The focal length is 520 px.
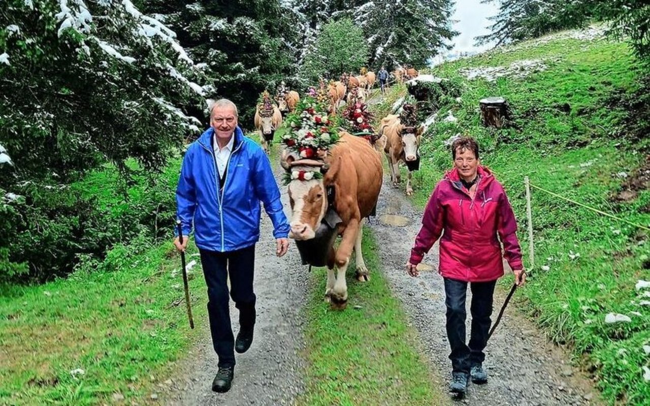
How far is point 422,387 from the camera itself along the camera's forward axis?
192 inches

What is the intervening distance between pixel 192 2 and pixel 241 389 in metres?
21.0

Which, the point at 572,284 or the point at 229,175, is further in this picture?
the point at 572,284

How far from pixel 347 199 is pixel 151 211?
23.7 feet

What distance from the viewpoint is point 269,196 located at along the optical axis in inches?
188

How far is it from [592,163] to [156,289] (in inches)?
315

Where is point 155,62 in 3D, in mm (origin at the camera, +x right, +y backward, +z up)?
(-2705, -8367, 2238)

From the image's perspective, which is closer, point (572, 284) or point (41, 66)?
point (572, 284)

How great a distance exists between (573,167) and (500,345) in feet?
18.7

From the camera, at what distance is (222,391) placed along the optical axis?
480cm

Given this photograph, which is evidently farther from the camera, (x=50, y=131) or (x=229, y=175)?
(x=50, y=131)

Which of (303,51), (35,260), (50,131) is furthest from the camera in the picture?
(303,51)

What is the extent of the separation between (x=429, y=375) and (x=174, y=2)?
21.5 m

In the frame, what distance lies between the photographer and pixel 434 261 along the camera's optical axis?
27.8ft

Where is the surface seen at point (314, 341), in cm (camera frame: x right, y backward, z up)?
(-12, -583, -154)

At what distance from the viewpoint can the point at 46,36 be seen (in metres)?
6.92

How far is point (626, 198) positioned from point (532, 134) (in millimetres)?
5582

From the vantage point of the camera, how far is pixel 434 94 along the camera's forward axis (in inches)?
781

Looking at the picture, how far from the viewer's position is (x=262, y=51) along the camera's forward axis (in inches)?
896

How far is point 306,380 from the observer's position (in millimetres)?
5066

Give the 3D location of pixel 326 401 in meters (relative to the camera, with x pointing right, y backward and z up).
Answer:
(0.02, -4.67, -1.77)

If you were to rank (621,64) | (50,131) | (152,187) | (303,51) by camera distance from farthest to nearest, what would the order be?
(303,51), (621,64), (152,187), (50,131)

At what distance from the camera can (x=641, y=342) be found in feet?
15.7
